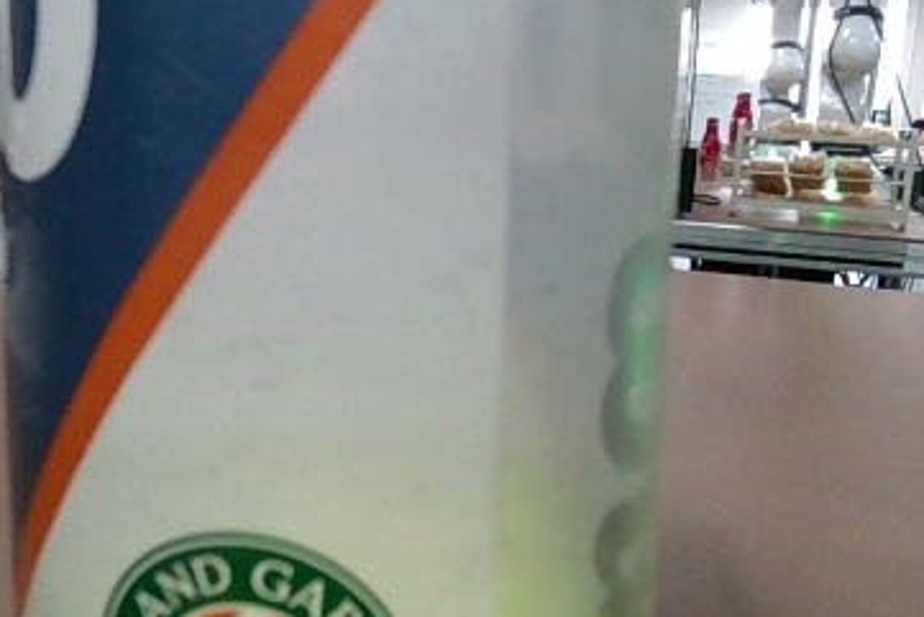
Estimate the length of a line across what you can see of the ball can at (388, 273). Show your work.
True span ≈ 6.4 cm
Opposite edges: (3, 273), (669, 273)
Span in the image = 669 − 3 = 666 px
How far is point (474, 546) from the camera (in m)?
0.088
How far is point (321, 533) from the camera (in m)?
0.085
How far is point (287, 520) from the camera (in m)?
0.085
